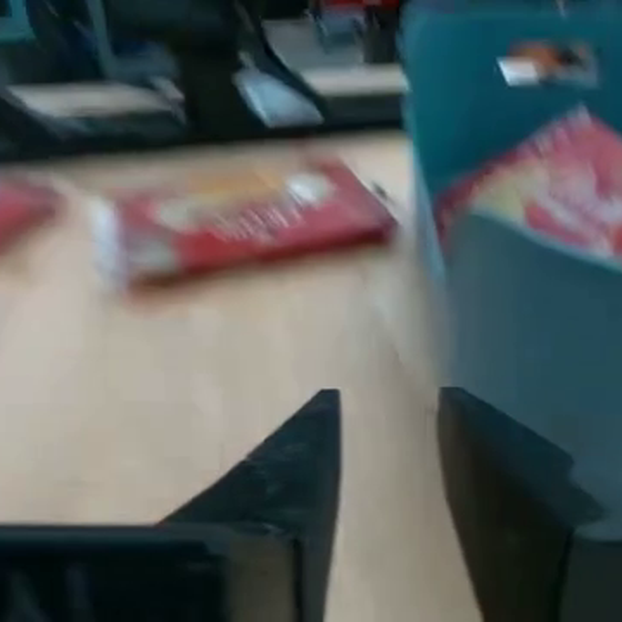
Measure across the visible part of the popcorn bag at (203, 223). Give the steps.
Real span ~ 17.1 cm
Opposite edges: (97, 243), (374, 193)
Apparent span = sqrt((374 - 97)**2 + (243 - 193)**2) = 281 px
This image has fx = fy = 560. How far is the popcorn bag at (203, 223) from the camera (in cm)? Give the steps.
Depth = focal length * real span / apparent span = 560 * 17.1 / 281 = 34.1 cm
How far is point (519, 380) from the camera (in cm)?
14.1
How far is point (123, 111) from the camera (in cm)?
45.8
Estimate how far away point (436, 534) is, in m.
0.19
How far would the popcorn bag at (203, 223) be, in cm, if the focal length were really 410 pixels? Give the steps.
Depth = focal length * real span / apparent span = 410 * 17.1 / 281 = 25.0 cm
